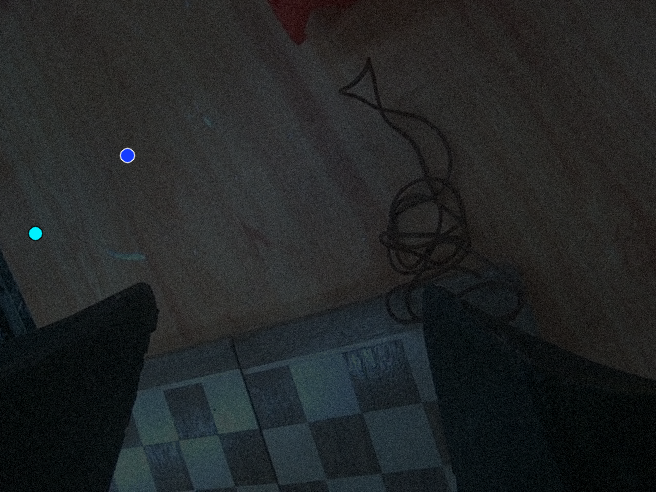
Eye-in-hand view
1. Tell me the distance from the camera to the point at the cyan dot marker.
approx. 31.3 centimetres
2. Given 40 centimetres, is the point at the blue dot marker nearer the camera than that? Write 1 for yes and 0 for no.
1
